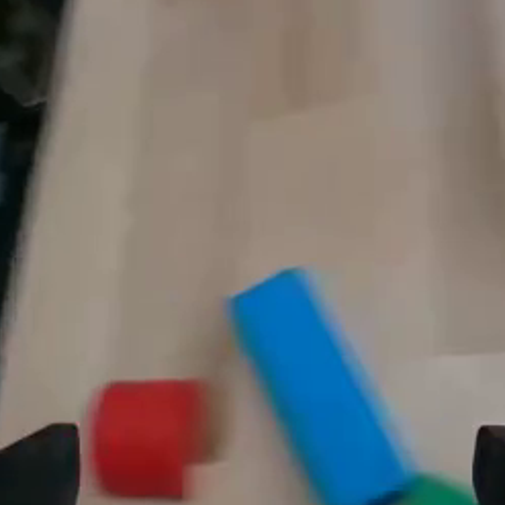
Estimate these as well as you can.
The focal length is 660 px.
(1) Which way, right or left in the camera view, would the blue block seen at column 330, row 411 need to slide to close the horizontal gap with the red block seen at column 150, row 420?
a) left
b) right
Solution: a
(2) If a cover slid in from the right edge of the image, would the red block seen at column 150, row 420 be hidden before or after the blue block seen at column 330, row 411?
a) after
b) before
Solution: a
